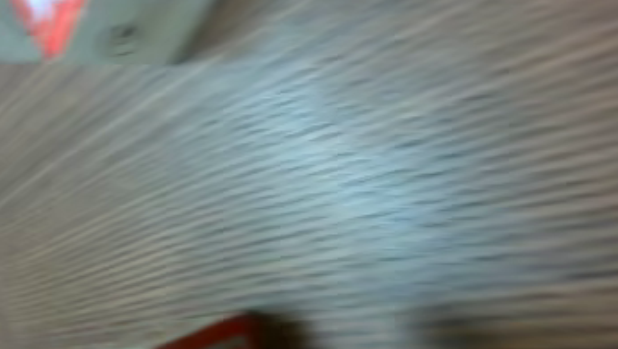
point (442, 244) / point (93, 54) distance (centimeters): 7.9
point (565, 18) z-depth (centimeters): 8.5
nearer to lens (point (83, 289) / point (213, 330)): point (213, 330)
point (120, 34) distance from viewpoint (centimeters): 11.8
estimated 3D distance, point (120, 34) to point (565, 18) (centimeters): 8.3
